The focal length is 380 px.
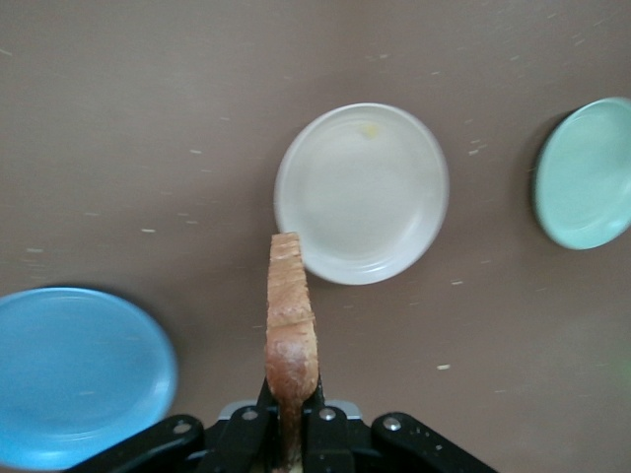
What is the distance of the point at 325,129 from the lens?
1.317 feet

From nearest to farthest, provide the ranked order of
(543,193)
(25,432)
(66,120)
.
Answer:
(66,120)
(25,432)
(543,193)

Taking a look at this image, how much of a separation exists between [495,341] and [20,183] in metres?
0.60

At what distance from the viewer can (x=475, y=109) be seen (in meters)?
0.46

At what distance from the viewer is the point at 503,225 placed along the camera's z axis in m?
0.51

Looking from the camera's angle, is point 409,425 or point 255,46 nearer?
point 409,425

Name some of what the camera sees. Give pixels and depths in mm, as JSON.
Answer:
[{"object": "blue plate", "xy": [78, 370], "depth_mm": 388}, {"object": "beige plate", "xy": [361, 193], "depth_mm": 423}, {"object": "tabletop", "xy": [148, 127], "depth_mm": 361}, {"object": "mint plate", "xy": [586, 174], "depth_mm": 523}]

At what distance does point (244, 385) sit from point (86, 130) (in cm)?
32.0

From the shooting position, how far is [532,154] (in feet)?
1.63

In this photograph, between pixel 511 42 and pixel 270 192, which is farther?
pixel 511 42

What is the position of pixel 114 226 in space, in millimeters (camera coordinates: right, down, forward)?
(-200, -14, 373)

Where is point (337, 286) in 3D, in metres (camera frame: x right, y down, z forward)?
(0.023, 0.054, 0.459)

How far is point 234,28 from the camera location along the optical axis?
36.2cm

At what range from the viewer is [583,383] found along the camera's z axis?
2.087ft

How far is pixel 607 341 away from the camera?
0.63 meters

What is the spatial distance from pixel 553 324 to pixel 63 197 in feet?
2.18

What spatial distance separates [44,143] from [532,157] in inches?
21.70

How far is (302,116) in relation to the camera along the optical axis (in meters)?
0.40
